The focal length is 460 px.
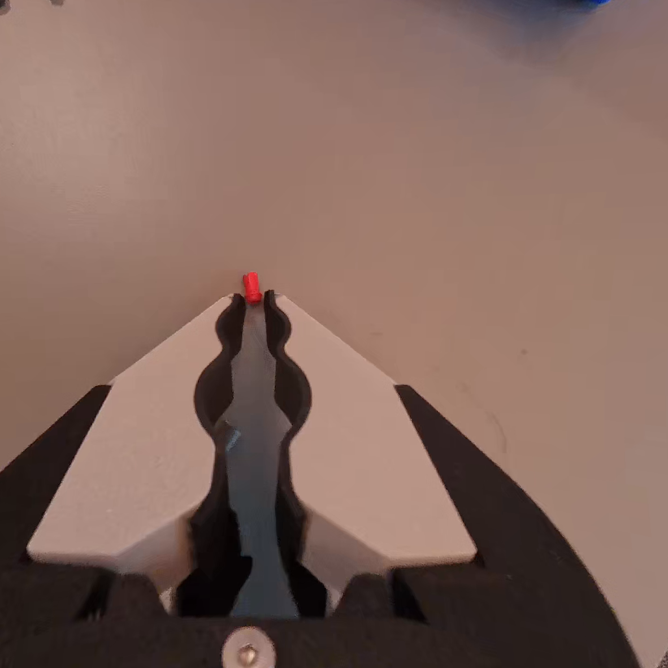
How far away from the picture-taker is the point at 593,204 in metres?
0.182

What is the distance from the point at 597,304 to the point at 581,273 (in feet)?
0.039

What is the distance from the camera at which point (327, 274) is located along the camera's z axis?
16.0cm

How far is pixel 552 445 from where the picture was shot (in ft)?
0.542

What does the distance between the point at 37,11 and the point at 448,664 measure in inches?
8.79

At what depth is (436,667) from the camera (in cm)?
5.1

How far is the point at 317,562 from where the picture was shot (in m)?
0.072

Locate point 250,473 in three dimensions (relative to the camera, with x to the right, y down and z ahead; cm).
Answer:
(-2.9, 4.6, 14.4)

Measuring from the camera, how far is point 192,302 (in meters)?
0.149

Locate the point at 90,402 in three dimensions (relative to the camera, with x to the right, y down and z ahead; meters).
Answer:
(-0.048, 0.013, 0.082)

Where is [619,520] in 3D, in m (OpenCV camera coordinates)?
(0.088, 0.060, 0.165)

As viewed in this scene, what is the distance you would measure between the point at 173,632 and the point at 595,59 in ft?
0.740

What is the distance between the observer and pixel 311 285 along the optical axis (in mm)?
158

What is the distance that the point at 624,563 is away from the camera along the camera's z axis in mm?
163

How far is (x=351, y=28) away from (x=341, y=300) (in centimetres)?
10.4

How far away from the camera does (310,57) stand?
0.561ft
